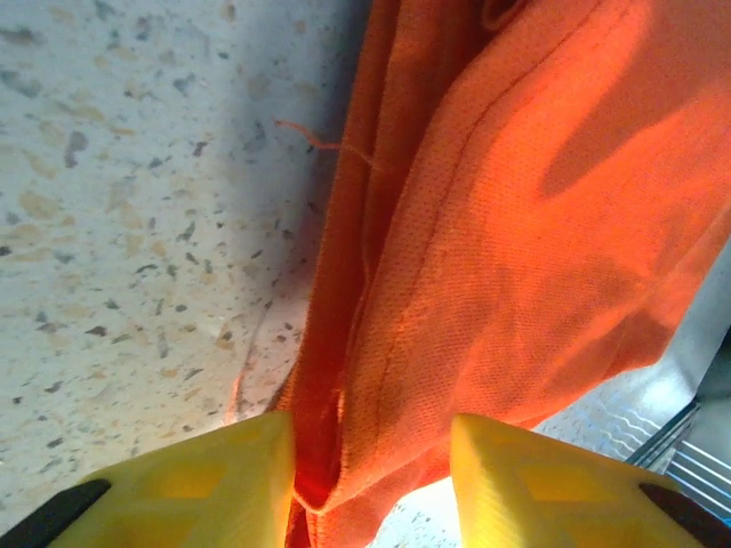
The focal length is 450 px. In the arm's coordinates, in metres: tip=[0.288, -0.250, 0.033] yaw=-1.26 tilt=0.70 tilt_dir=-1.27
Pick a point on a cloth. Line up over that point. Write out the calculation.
Cloth: pixel (521, 248)
Going straight down, the gripper lands at: (371, 436)
Gap right in the image ≈ 0.059 m
Gap up in the image ≈ 0.023 m
Image right, in the arm's axes = (cos(yaw), sin(yaw)) = (cos(-1.26), sin(-1.26)) = (0.306, -0.952)
Image up, in the arm's axes = (-sin(yaw), cos(yaw)) = (0.952, 0.306)
Move = gap right * image right + gap up * image up = 0.059 * (0.306, -0.952) + 0.023 * (0.952, 0.306) = (0.040, -0.049) m
Goal = tip + move = (0.288, -0.250) + (0.040, -0.049) = (0.328, -0.299) m
Length of the move = sqrt(0.040^2 + (-0.049)^2) = 0.063 m
Lined up already (within 0.02 m)? 0.063 >= 0.02, so no
